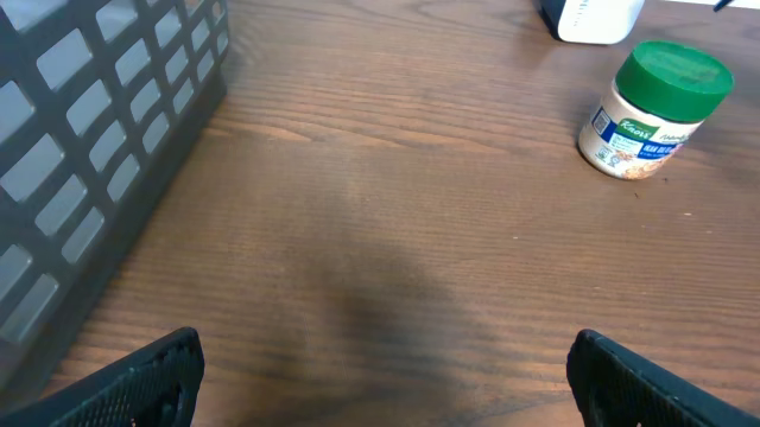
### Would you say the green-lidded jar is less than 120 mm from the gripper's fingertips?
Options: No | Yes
No

